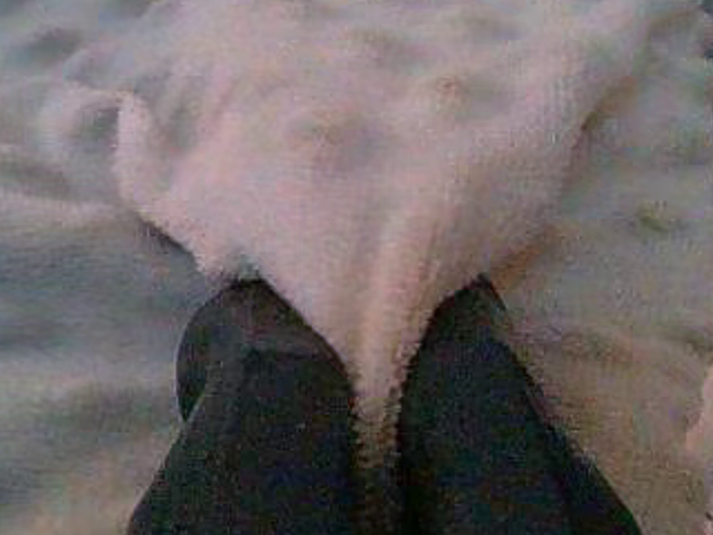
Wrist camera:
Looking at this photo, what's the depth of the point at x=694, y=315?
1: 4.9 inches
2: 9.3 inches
1
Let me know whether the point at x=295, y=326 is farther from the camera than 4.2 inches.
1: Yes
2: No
2
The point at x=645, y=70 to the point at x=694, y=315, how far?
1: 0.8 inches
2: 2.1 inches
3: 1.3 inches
2
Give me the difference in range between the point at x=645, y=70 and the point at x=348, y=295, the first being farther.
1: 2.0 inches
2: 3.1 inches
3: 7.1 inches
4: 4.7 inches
2
